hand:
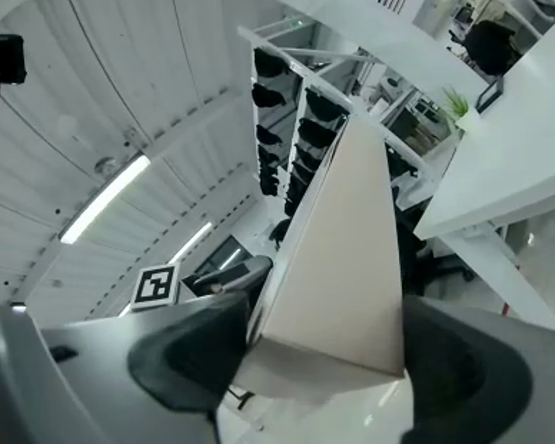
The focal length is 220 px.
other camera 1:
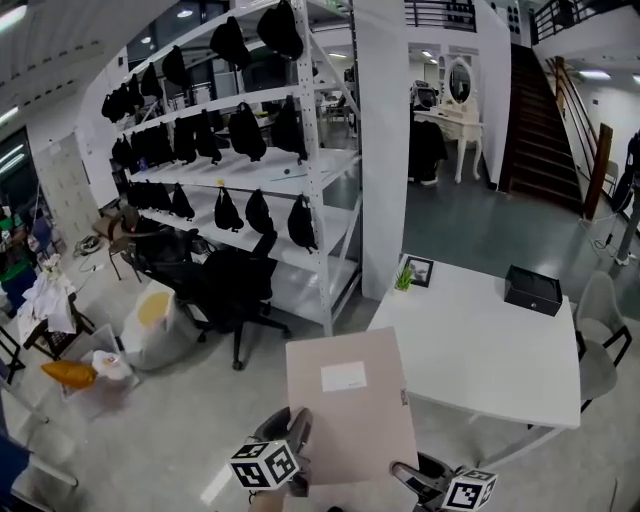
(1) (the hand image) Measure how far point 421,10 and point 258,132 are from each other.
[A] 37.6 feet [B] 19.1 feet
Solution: [B]
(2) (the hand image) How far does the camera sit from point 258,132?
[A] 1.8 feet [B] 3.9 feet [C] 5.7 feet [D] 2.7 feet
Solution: [C]
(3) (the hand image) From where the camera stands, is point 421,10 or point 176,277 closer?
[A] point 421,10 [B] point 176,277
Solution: [B]
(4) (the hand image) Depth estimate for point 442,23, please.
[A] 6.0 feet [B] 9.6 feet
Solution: [B]
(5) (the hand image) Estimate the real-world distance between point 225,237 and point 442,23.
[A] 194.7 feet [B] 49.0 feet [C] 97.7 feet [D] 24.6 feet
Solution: [D]
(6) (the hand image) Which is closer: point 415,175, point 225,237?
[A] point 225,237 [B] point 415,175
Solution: [B]
